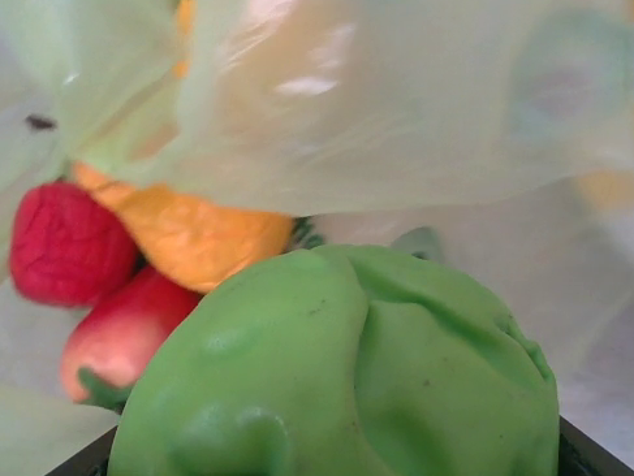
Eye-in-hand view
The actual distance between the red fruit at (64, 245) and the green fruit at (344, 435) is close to 8.3 inches.
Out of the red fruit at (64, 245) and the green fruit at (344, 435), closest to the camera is the green fruit.
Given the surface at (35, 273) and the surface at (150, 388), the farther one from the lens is the surface at (35, 273).
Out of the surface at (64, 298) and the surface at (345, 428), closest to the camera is the surface at (345, 428).
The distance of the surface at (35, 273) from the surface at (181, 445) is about 8.2 inches.
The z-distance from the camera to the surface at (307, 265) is 3.2 inches.
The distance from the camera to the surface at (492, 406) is 2.7 inches.
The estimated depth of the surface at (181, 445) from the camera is 2.6 inches.
